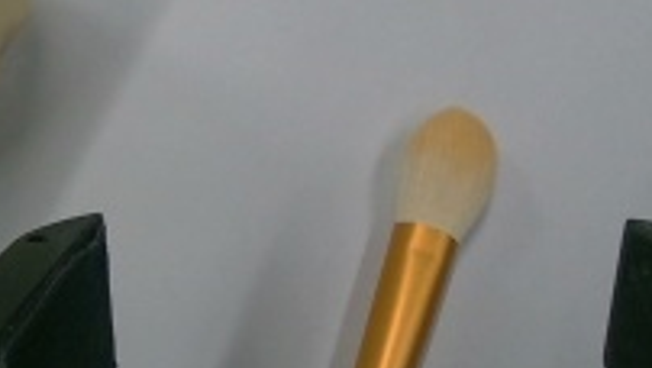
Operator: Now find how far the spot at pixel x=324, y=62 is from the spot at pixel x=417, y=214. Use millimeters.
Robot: 55 mm
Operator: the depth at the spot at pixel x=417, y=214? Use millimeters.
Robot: 170 mm
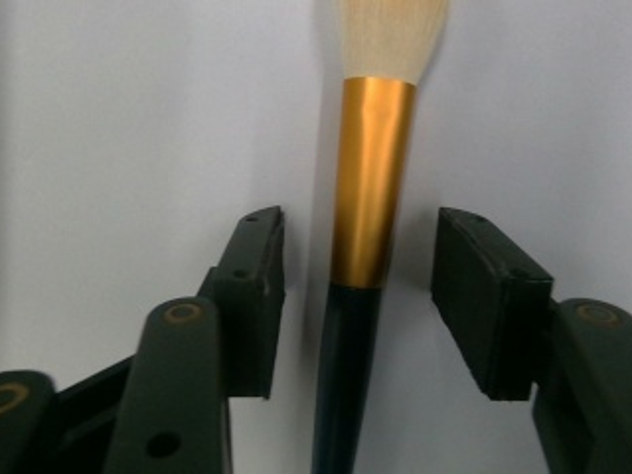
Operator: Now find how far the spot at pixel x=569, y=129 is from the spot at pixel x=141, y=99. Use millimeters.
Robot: 103 mm
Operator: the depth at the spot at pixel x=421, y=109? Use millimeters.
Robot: 102 mm
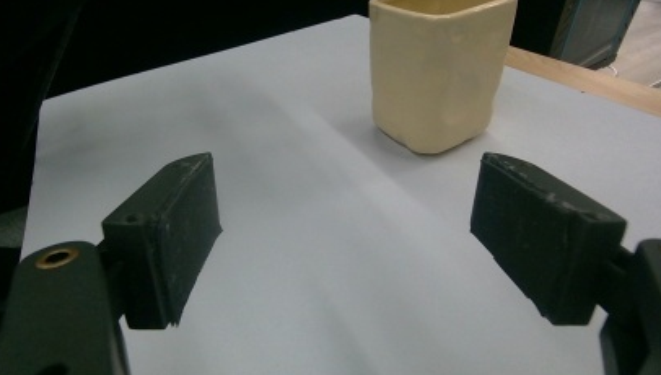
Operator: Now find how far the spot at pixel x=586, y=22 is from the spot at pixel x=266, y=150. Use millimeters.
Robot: 1661 mm
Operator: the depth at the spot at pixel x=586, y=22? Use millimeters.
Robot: 1415 mm
